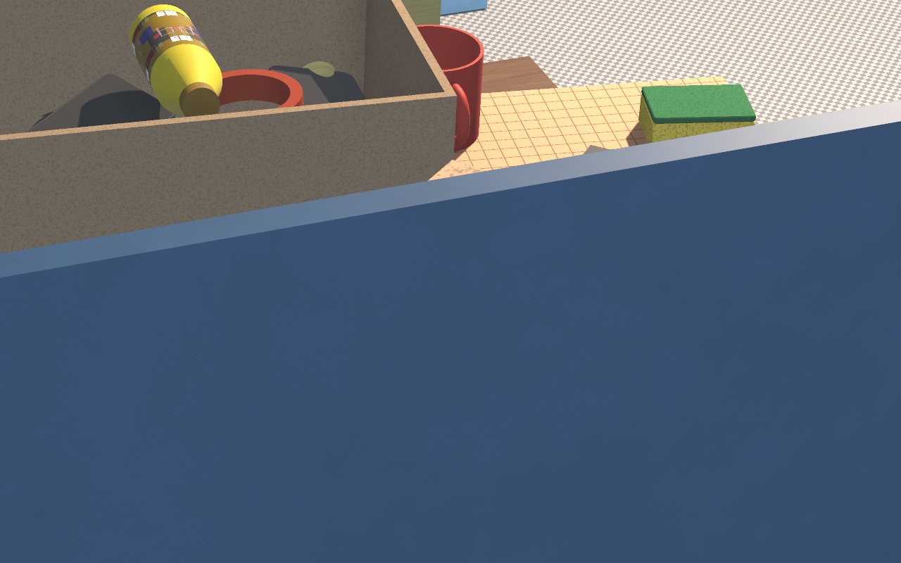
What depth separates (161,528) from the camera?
49.95 inches

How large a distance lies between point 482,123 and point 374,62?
5.62 inches

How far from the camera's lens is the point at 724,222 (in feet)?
4.292

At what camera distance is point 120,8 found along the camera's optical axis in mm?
2143

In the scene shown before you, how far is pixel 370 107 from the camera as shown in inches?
77.48

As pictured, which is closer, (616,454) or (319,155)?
(616,454)

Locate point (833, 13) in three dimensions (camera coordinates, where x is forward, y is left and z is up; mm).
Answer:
(4184, -638, 447)

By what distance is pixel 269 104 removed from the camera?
223.5cm

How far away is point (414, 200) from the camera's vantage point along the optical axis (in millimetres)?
1227

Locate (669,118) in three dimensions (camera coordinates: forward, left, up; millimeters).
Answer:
(2247, -196, 146)

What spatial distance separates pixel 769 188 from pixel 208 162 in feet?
2.424

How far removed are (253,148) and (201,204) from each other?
62mm

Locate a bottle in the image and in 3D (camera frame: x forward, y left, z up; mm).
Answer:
(176, 61), at (1986, 217, 174)

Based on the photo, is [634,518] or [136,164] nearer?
[634,518]

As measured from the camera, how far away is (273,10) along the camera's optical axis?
2185 millimetres

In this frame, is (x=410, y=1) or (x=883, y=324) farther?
(x=410, y=1)

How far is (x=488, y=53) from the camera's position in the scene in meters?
4.007

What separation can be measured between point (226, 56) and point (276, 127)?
0.262 m
